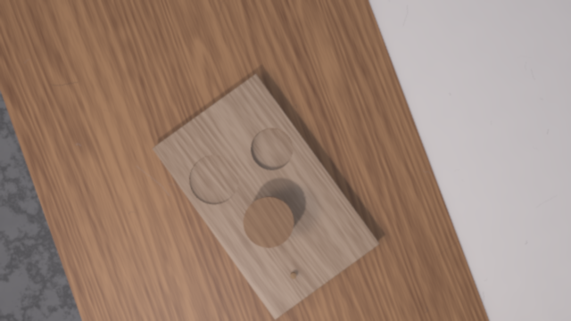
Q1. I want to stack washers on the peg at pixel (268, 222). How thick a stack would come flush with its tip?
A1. 1.3 inches

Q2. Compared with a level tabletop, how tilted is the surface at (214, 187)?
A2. 0 degrees

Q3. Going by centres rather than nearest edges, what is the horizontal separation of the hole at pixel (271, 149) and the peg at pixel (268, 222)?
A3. 2.5 inches

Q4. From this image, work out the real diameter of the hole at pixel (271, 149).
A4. 1.5 inches

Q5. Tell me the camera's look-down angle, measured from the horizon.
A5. 88 degrees

